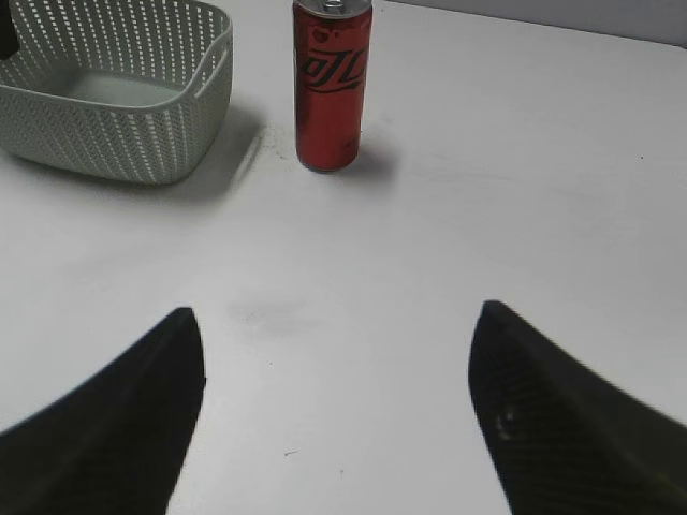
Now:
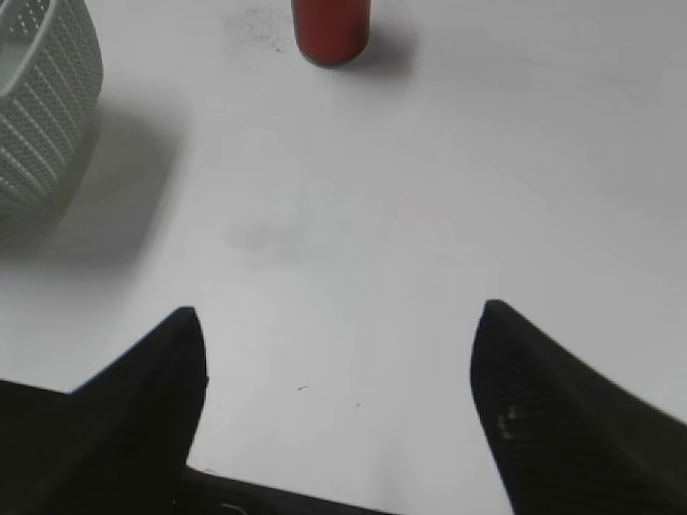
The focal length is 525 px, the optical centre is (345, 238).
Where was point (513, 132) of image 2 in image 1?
[484, 231]
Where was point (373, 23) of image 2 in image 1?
[362, 137]
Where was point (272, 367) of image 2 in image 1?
[261, 432]
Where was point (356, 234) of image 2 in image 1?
[345, 311]
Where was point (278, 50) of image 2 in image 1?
[282, 157]
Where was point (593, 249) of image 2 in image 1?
[558, 332]
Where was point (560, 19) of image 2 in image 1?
[520, 144]
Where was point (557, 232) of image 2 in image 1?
[526, 316]
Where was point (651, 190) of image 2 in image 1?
[606, 283]
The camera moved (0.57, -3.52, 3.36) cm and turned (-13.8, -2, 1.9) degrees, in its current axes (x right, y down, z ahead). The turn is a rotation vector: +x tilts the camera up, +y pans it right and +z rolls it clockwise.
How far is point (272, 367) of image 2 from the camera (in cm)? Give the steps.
In image 1: (261, 432)
Lens distortion: small
With the camera's turn undone = (261, 432) rotated by (13.8, 2, -1.9) degrees = (288, 299)
Shift in y = 299 - 367 = -68 px
Pixels from centre = 299 - 238 = 61 px
Depth = (focal length · move down - pixels from centre · move ahead) / shift = (525 · (-3.52) - 61 · 3.36) / (-68) = (-1848 - 204.96) / (-68) = -2052.96 / (-68) = 30.2 cm
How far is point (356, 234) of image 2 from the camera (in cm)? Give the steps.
In image 1: (345, 311)
Lens distortion: small
With the camera's turn undone = (345, 311) rotated by (13.8, 2, -1.9) degrees = (364, 184)
Shift in y = 184 - 234 = -50 px
Pixels from centre = 184 - 238 = -54 px
Depth = (focal length · move down - pixels from centre · move ahead) / shift = (525 · (-3.52) - (-54) · 3.36) / (-50) = (-1848 - (-181.44)) / (-50) = -1666.56 / (-50) = 33.3 cm
